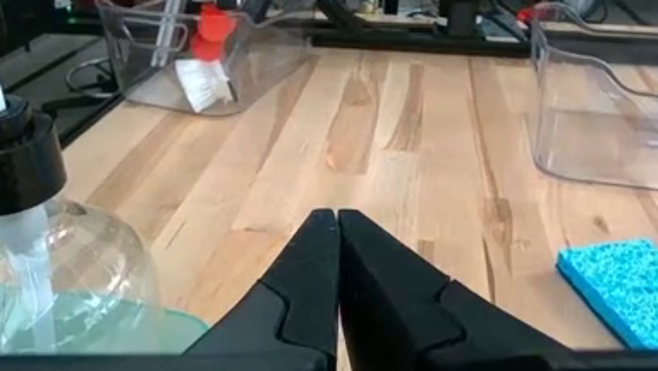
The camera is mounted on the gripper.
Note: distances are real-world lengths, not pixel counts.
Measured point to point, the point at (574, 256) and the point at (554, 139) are 0.163 m apart.
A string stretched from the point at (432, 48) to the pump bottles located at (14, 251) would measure 0.641 m.
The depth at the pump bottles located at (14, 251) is 0.169 m.
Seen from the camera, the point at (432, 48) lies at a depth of 0.732 m.
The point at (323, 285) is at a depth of 0.075 m.
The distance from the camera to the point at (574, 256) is 0.355 m.
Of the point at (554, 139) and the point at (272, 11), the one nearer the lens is the point at (554, 139).
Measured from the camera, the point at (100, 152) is 0.487 m away.
